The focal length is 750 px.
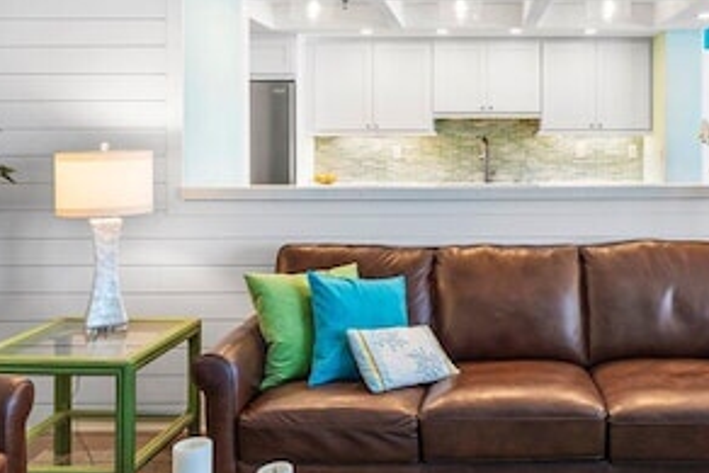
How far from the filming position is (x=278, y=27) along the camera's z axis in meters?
5.96

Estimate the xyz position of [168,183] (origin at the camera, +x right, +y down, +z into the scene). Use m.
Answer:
(-0.88, -0.28, 3.81)

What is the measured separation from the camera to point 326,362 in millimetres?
3020

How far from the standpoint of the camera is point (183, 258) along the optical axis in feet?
12.7

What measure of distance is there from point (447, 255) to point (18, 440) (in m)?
1.72

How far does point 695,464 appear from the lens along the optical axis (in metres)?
2.63

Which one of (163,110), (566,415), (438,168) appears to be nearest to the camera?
(566,415)

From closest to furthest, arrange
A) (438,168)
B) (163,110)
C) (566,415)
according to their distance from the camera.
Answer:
(566,415) → (163,110) → (438,168)

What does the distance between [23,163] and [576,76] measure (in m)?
4.27

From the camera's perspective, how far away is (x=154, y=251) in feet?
12.7

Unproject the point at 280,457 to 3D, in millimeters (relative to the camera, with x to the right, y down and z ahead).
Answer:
(-240, 756, 2854)

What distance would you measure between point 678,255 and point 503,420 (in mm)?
1163

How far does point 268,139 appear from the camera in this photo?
20.6ft

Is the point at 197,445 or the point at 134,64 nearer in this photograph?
the point at 197,445

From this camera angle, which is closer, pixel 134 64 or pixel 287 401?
pixel 287 401

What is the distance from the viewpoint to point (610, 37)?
6029mm

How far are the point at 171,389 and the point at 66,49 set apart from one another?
172 cm

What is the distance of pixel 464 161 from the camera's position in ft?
21.7

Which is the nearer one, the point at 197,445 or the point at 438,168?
the point at 197,445

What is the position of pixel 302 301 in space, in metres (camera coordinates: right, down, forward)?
(-0.19, 0.25, 3.14)

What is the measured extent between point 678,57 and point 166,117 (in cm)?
412

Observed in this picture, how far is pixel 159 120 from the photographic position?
3780 mm

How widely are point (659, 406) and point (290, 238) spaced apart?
6.24 ft
